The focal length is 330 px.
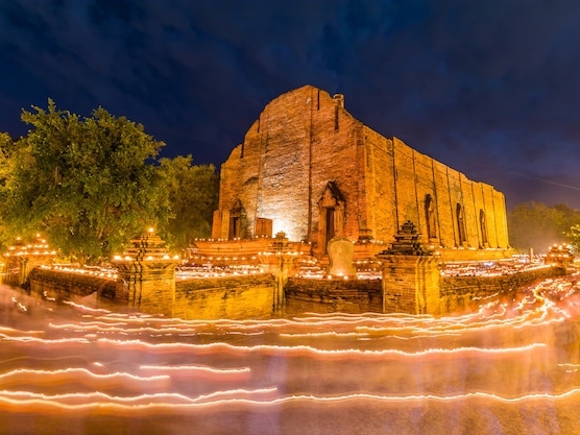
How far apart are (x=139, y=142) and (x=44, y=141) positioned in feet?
11.1

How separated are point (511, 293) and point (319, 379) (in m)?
10.0

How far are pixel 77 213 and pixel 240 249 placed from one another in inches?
337

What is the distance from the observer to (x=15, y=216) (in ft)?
40.8

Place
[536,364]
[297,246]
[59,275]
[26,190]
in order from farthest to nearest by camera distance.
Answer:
[297,246] > [26,190] > [59,275] > [536,364]

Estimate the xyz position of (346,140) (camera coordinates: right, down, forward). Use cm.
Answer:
(344, -465, 1976)

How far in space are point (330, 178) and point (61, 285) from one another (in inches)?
571

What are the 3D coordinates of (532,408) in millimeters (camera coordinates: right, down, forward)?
(2177, 1711, 2917)

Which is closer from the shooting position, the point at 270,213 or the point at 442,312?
the point at 442,312

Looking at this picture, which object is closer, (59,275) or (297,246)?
(59,275)

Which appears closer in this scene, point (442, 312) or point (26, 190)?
point (442, 312)

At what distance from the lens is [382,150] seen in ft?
68.6

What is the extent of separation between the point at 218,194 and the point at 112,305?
2181 cm

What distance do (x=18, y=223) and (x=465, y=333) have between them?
14.8 metres

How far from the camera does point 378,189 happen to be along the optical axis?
19.7m

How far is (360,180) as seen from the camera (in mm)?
18778

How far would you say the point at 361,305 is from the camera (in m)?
9.14

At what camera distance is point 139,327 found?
201 inches

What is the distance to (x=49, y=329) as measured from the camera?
185 inches

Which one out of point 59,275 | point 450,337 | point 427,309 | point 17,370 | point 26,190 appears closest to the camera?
point 17,370

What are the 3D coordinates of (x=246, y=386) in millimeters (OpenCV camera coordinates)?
(-411, 1615, 3156)

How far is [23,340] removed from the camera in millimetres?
4107

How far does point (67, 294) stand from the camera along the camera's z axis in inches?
385
